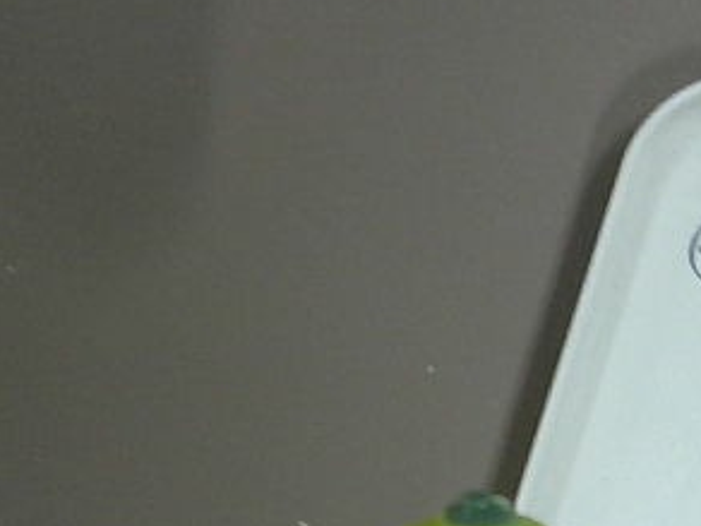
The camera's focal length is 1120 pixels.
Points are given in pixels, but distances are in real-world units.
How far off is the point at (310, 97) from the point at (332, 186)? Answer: 2.7 cm
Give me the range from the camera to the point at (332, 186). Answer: 33.2 cm
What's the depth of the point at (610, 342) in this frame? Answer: 33.5 cm
